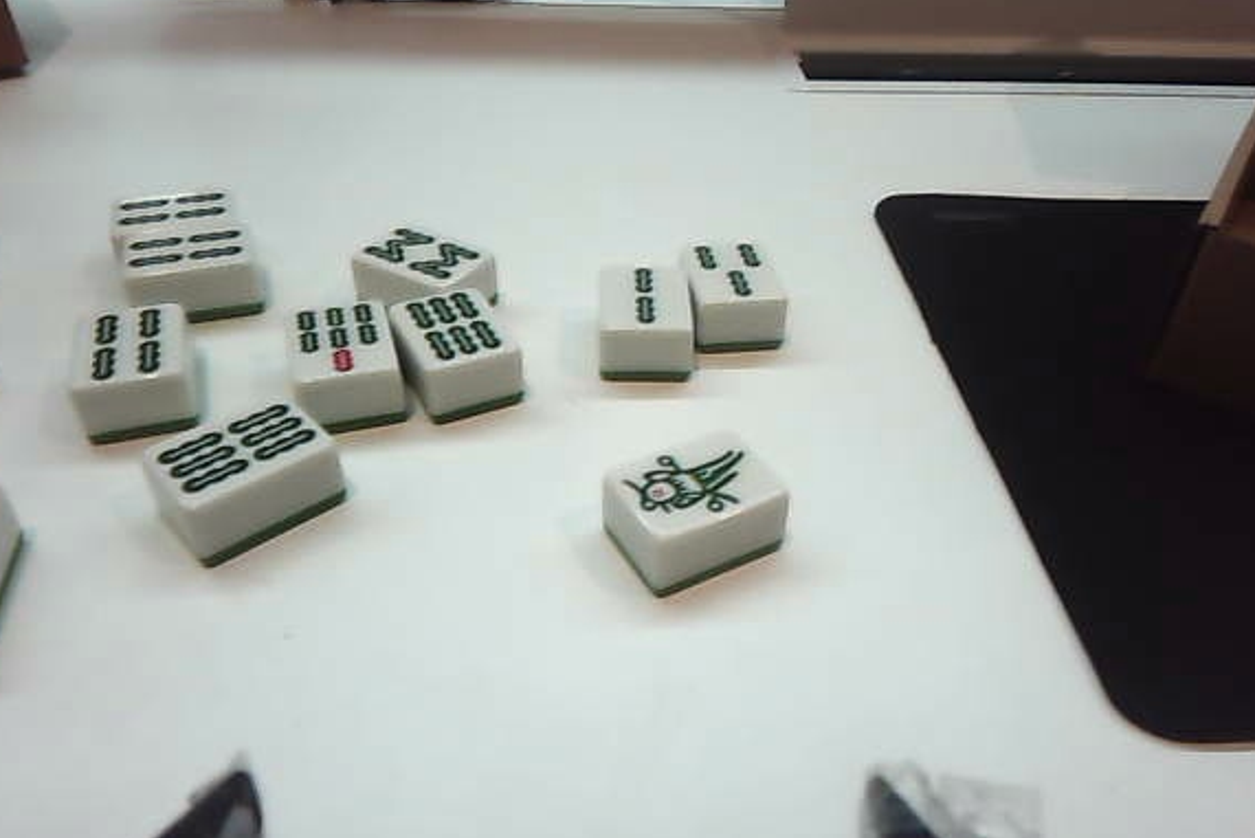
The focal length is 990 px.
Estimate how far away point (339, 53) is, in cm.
59.7
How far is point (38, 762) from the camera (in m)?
0.225
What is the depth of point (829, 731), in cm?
24.0
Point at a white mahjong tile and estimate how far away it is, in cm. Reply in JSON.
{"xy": [695, 509], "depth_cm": 26.7}
